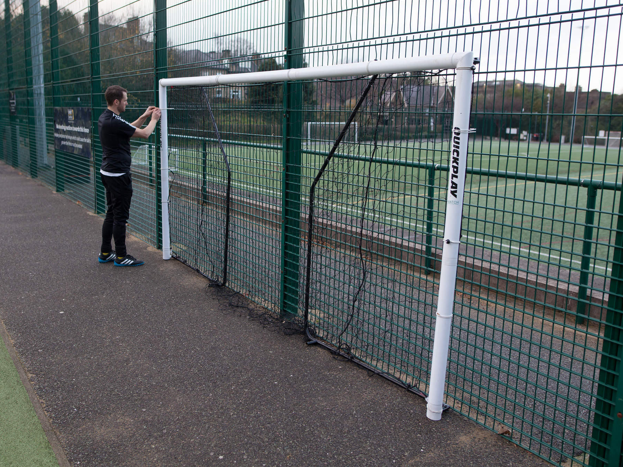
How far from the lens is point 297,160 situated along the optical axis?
4385 millimetres

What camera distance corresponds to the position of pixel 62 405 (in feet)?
10.7

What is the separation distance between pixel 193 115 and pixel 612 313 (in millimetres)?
4297

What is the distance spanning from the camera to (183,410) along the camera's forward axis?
10.6ft

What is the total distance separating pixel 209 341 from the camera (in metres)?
4.20

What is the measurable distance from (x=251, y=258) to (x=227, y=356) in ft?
4.72

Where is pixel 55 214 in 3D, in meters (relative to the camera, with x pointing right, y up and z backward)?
(-4.28, 0.32, -9.00)

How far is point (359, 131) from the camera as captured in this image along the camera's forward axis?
12.1ft

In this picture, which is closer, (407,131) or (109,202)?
(407,131)

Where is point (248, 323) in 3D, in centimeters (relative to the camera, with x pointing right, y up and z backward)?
(-53, -76, -457)

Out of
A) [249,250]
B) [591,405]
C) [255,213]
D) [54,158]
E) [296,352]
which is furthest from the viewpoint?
[54,158]

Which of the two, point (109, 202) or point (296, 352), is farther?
point (109, 202)

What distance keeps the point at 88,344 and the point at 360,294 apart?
2136 millimetres

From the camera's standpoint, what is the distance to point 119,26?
7340 millimetres

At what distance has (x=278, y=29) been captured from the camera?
14.5 ft

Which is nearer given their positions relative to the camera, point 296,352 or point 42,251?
point 296,352

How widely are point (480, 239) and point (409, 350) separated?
4.93m

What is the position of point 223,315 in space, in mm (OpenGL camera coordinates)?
(-767, -716, -4721)

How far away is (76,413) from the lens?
320cm

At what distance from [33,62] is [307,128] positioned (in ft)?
35.0

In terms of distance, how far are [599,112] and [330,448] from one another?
2.12 m

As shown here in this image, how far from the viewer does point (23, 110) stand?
1369cm

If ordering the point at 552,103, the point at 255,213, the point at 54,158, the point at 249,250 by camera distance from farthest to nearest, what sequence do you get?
the point at 54,158, the point at 249,250, the point at 255,213, the point at 552,103
